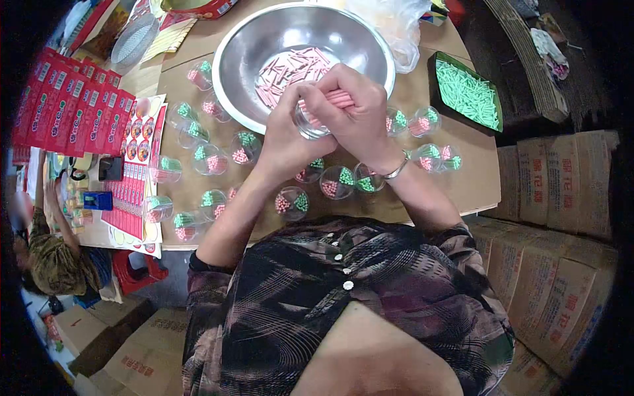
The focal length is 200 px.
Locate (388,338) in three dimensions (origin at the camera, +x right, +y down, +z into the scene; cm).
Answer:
(6.4, 12.5, 13.8)

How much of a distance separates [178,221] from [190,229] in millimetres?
35

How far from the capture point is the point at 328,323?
0.16 m

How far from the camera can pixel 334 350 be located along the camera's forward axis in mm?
135

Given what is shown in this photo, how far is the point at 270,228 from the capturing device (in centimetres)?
42.3

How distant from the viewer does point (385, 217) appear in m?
0.47

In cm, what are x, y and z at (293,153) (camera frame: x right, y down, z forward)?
(-2.5, -4.8, 21.8)

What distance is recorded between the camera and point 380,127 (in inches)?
7.41

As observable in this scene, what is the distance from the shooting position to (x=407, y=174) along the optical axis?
23.7 cm

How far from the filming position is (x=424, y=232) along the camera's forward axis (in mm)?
282

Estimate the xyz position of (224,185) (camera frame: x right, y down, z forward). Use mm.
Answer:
(-207, -25, 422)

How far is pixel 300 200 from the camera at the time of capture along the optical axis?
0.38 metres

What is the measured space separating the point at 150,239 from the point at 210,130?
0.35m

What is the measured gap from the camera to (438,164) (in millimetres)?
391
